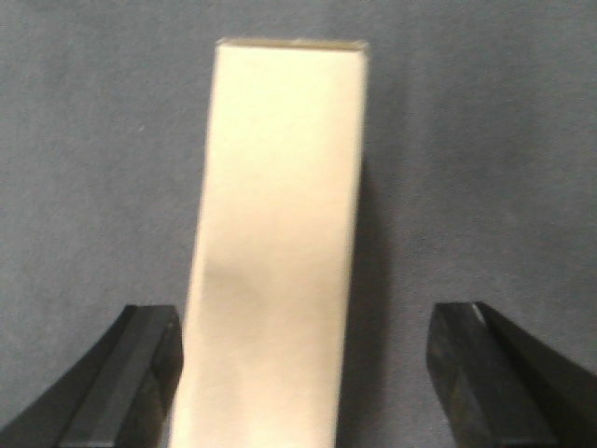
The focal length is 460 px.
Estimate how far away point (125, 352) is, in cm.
9.4
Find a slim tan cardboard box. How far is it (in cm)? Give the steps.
Pixel: (268, 294)
Edge pixels: (197, 239), (351, 253)
Size in the image = √((351 - 197)² + (253 - 239)²) = 155 px
Physical size ≈ 5.4 cm
Depth = focal length · physical size / size in the image = 460 · 5.4 / 155 = 16.0 cm
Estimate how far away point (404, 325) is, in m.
0.293
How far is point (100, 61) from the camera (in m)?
0.364
